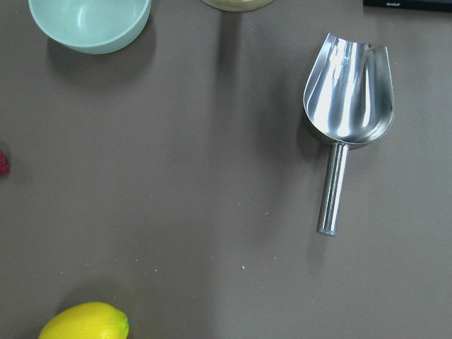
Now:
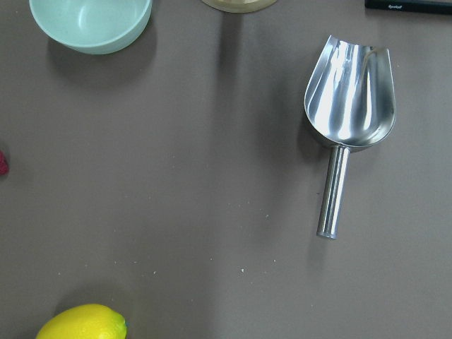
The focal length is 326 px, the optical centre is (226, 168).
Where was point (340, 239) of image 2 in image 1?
[339, 236]
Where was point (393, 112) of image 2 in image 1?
[391, 109]
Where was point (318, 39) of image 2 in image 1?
[316, 37]
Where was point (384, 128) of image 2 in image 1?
[383, 125]
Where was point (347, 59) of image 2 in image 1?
[346, 57]
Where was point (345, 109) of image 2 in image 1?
[343, 107]
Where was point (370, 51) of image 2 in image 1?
[368, 49]
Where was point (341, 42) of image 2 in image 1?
[340, 39]
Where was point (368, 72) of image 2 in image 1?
[366, 69]
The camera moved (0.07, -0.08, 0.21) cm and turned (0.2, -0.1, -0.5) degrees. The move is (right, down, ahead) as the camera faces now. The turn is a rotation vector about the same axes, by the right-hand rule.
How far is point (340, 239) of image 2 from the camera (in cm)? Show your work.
In image 1: (339, 236)
Lens distortion: small
Corrected for the turn = (339, 236) rotated by (-0.2, 0.1, 0.5) degrees = (339, 238)
Parallax in x = 339 − 340 = -1 px, too small to triangulate
Estimated depth ≈ 36.3 cm
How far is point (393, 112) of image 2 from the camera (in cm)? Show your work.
In image 1: (391, 109)
Lens distortion: small
Corrected for the turn = (391, 109) rotated by (-0.2, 0.1, 0.5) degrees = (392, 112)
Parallax in x = 392 − 393 = -1 px, too small to triangulate
Estimated depth ≈ 34.3 cm
